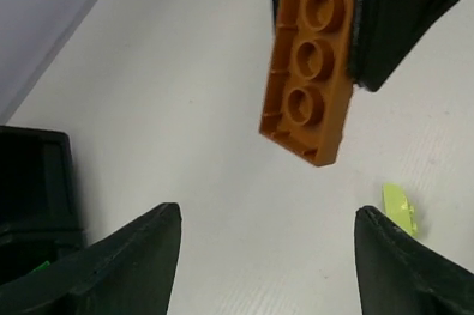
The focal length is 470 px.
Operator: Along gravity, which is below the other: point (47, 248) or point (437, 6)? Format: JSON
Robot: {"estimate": "point (47, 248)"}
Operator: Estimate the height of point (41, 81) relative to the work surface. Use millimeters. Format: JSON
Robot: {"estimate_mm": 0}
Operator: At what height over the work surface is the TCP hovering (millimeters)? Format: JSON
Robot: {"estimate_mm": 276}
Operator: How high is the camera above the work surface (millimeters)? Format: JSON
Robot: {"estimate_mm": 414}
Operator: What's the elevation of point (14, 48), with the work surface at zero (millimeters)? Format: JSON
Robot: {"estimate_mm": 32}
